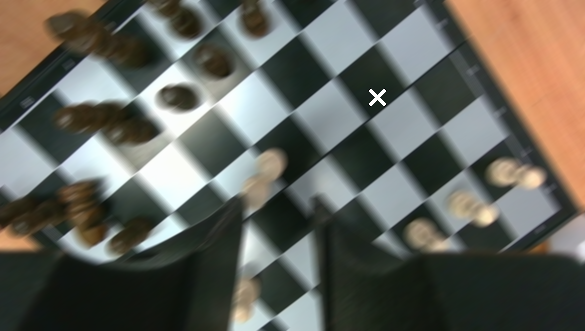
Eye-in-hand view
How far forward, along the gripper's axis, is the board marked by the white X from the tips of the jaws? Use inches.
The board marked by the white X: 2.4 inches.
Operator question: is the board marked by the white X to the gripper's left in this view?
nope
